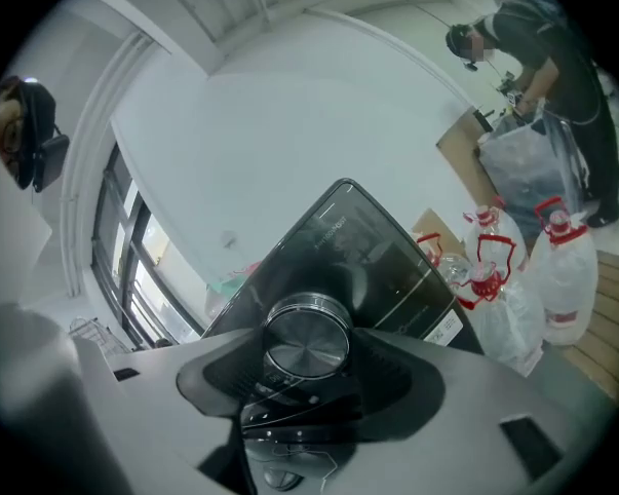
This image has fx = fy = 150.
Please tell me the depth of the surface at column 299, row 140 as seen from the camera.
1) 84.4 centimetres
2) 203.0 centimetres
3) 130.9 centimetres
=> 1
Is distance camera to the surface at column 218, row 320 smaller than 8 centimetres?
1) Yes
2) No
=> 2
How far does the surface at column 352, row 120 lie from the point of view of this shot?
1) 79.5 centimetres
2) 23.4 centimetres
3) 43.1 centimetres
4) 146.7 centimetres
=> 1
Compute the depth of the surface at column 263, row 273 in camera coordinates.
1) 7.0 centimetres
2) 10.0 centimetres
3) 4.9 centimetres
4) 14.3 centimetres
=> 2
Of the surface at column 345, row 116 and the surface at column 176, row 288, which sits deeper in the scene?
1) the surface at column 345, row 116
2) the surface at column 176, row 288
=> 2
Judging from the image, how far is the surface at column 218, row 320 from the surface at column 352, row 120?
1) 54.9 centimetres
2) 113.8 centimetres
=> 2
